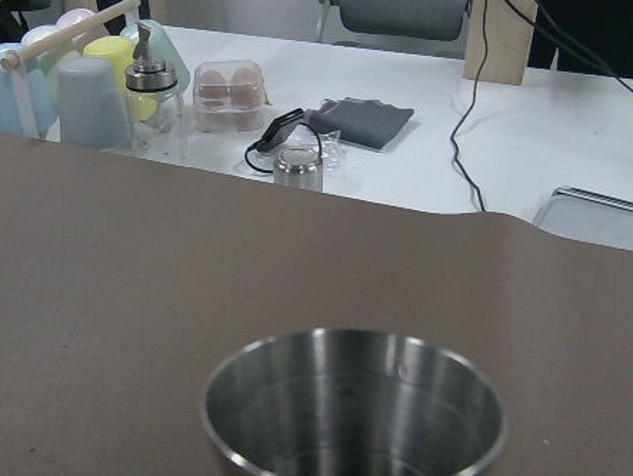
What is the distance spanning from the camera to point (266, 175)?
815 millimetres

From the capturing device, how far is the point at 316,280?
0.480 m

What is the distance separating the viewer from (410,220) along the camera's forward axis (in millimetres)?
547

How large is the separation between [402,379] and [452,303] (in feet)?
0.819

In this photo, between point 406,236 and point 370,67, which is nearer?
point 406,236

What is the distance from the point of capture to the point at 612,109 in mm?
1005

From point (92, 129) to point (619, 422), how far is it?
21.68 inches

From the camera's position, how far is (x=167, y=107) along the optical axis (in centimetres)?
67.1

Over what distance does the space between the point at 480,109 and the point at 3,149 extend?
2.181 ft

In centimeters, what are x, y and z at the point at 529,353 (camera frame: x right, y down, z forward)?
(13.3, 7.3, 42.3)

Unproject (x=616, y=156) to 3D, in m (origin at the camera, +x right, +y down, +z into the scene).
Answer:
(0.387, -0.105, 0.879)

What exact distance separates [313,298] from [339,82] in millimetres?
682

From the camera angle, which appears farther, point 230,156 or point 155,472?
point 230,156

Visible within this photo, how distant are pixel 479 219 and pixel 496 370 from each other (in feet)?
0.534

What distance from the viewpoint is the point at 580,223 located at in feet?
2.239

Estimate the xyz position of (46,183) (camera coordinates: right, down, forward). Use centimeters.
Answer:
(-24.3, -4.9, 58.7)

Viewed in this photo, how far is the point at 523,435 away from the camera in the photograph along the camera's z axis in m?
0.371

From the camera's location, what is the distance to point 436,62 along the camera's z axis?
115.8 cm

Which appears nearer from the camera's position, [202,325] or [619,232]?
[202,325]

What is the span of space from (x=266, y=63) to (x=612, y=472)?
0.936 metres

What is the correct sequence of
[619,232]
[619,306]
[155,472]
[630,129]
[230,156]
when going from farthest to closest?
[630,129] > [230,156] > [619,232] > [619,306] > [155,472]

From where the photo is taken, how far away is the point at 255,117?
91.0 centimetres

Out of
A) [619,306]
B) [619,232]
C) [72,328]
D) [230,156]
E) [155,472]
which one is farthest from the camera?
[230,156]
